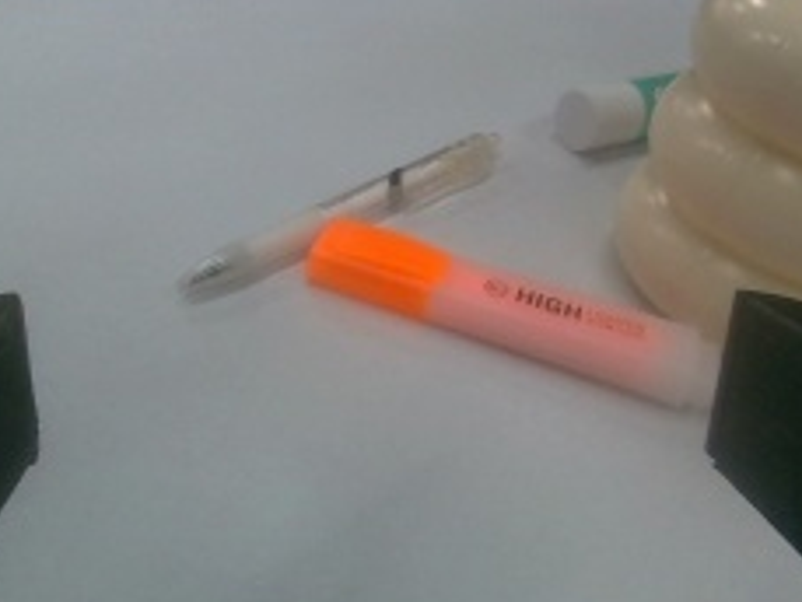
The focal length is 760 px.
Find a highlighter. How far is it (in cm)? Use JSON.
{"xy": [625, 348], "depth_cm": 21.1}
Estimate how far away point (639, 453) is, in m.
0.203
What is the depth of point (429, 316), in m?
0.228
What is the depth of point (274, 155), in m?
0.295
